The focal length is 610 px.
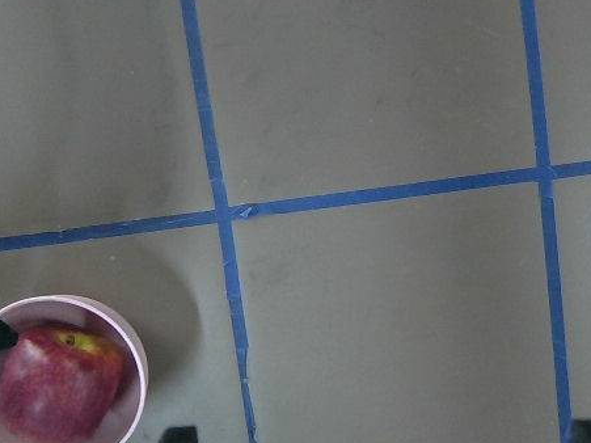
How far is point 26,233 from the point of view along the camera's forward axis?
0.452 metres

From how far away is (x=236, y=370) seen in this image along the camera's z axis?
457 millimetres

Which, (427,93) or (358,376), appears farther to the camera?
(358,376)

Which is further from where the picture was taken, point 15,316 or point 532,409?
point 532,409

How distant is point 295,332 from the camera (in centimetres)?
45.0

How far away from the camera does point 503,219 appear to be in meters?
0.432

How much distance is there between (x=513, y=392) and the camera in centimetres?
44.8

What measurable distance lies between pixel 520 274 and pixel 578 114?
12.2 cm

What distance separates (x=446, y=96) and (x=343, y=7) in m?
0.094

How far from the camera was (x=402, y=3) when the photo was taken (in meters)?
0.417

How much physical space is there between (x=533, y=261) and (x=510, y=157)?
0.078m

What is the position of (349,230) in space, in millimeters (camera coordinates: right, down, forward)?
(39, 6, 439)

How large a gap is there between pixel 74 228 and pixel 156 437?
168 mm

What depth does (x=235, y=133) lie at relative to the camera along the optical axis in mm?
435

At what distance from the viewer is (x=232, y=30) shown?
0.426 metres

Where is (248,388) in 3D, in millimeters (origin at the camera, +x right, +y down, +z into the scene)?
(-35, 125, 458)

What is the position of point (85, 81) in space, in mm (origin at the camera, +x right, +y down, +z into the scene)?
(-146, -98, 435)

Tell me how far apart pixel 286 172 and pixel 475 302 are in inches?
6.60

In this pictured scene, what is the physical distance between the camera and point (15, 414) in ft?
1.310

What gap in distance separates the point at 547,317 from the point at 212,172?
10.50 inches
